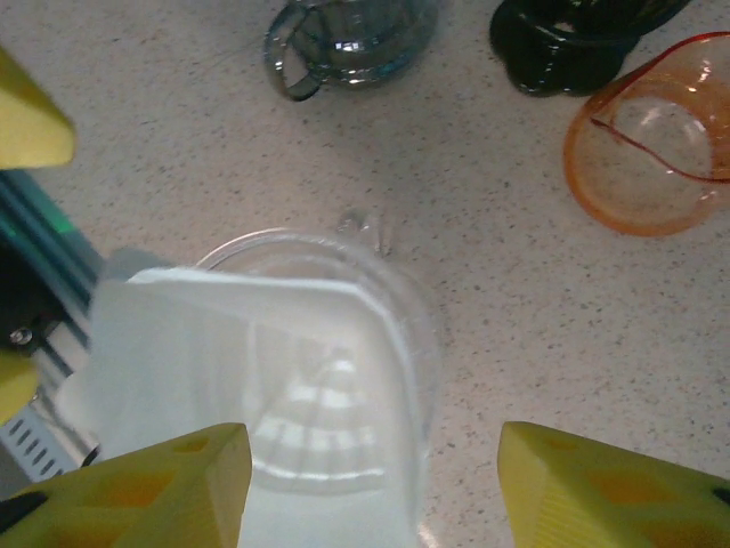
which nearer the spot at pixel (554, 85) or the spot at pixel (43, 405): The spot at pixel (554, 85).
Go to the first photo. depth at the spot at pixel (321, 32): 276 mm.
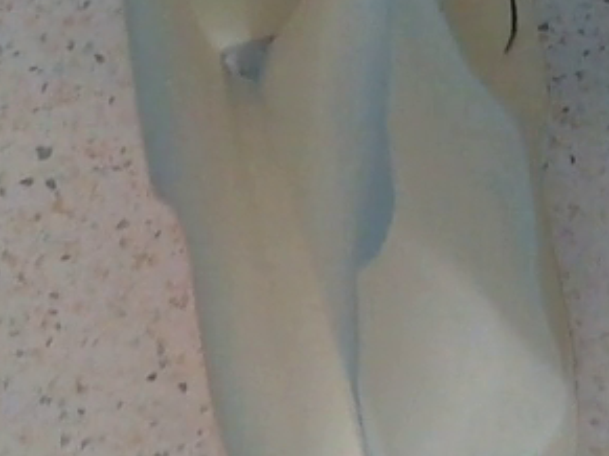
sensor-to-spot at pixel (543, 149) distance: 209 mm.
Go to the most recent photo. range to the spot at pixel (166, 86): 112 mm.
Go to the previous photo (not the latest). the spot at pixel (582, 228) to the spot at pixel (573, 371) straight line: 96 mm.
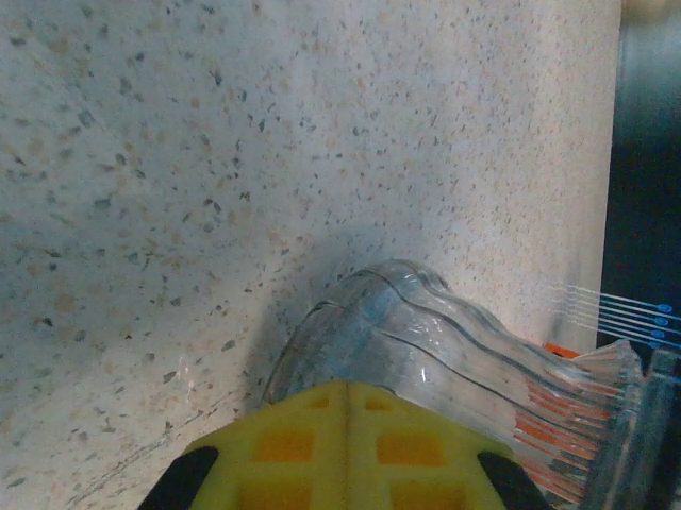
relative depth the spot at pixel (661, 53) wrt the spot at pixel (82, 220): 301 mm.
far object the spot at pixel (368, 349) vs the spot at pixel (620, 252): The spot at pixel (620, 252).
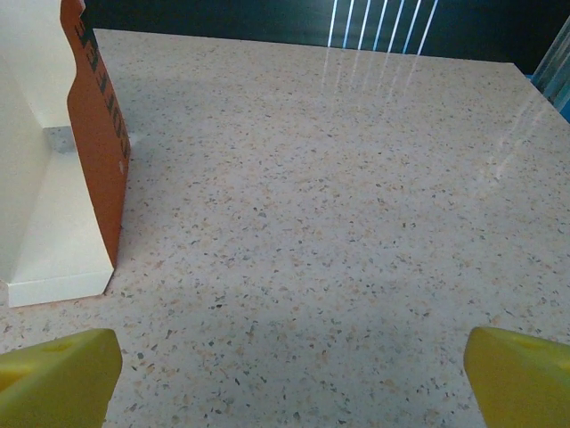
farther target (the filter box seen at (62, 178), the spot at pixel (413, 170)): The spot at pixel (413, 170).
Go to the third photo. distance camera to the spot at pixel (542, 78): 264 mm.
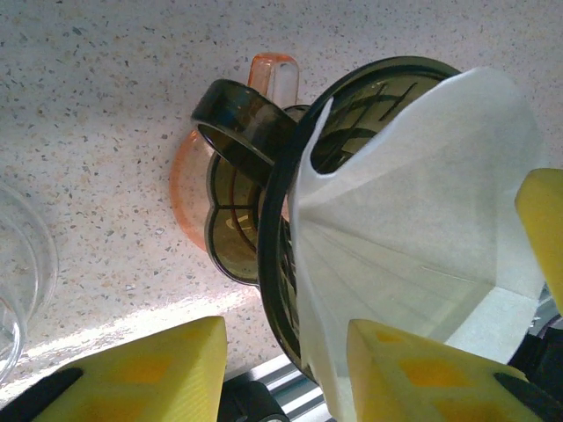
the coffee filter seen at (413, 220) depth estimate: 130 mm.
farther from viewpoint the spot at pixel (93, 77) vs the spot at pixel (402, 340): The spot at pixel (93, 77).
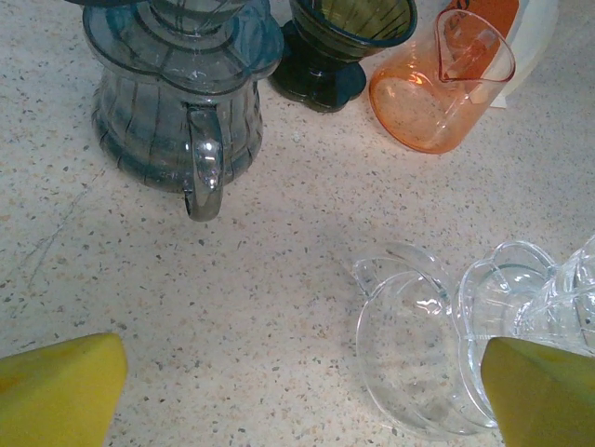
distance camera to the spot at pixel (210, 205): 185 mm.
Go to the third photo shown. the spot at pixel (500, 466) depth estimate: 59 mm.
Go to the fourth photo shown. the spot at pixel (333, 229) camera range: 226 mm.
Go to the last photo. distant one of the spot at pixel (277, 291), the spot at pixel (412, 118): The spot at pixel (412, 118).
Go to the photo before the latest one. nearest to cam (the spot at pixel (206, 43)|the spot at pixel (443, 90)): The spot at pixel (443, 90).
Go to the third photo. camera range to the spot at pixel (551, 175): 328 mm.
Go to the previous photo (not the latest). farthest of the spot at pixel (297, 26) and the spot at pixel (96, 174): The spot at pixel (297, 26).
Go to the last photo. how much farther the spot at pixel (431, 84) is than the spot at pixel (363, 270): 97 mm.
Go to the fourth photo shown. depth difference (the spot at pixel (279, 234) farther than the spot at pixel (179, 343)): 51 mm.
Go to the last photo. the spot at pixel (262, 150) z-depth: 279 mm.
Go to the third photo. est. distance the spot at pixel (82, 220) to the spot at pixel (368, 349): 84 mm.
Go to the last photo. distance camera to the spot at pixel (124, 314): 207 mm.
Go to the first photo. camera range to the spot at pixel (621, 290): 295 mm.
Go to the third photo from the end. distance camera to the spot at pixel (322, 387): 161 mm.
